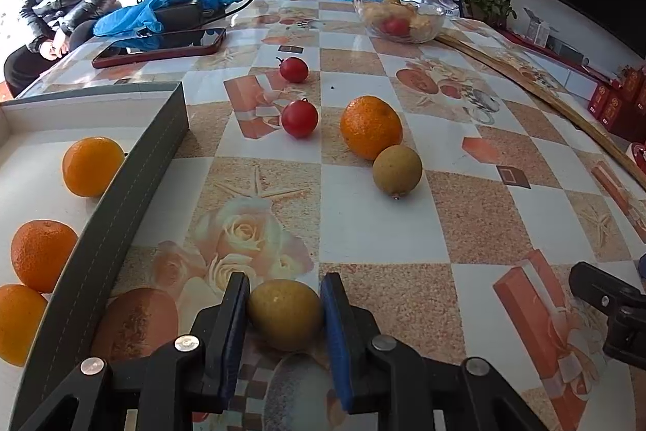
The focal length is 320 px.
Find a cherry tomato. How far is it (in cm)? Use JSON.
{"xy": [298, 118], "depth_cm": 18.5}
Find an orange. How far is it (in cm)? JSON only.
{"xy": [369, 123], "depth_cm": 16.1}
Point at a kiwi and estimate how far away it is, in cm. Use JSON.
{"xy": [398, 168], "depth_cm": 14.8}
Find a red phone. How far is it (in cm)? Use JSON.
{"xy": [195, 42], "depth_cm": 31.4}
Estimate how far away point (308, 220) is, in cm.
15.2
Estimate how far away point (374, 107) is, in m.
0.163
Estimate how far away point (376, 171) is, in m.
0.155
